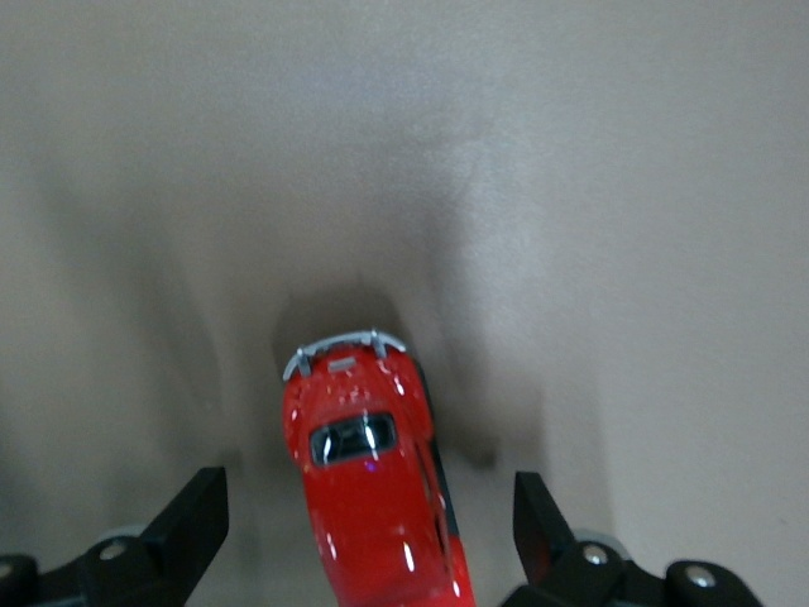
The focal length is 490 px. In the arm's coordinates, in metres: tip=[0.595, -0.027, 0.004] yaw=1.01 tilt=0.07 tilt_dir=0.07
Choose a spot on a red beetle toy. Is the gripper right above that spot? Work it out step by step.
Red beetle toy: at (374, 487)
Going straight down, the gripper lands at: (375, 483)
Gap right in the picture ≈ 0.000 m
Gap up in the picture ≈ 0.017 m
Picture right, in the arm's axes = (cos(yaw), sin(yaw)) = (cos(1.01), sin(1.01)) = (0.532, 0.847)
Picture up, in the arm's axes = (-sin(yaw), cos(yaw)) = (-0.847, 0.532)
Move = gap right · picture right + gap up · picture up = 0.000 · (0.532, 0.847) + 0.017 · (-0.847, 0.532) = (-0.014, 0.009) m
New position = tip + move = (0.595, -0.027) + (-0.014, 0.009) = (0.581, -0.018) m
Length of the move = √((-0.014)² + 0.009²) = 0.017 m
Lined up (within 0.02 m)? 0.017 < 0.02, so yes
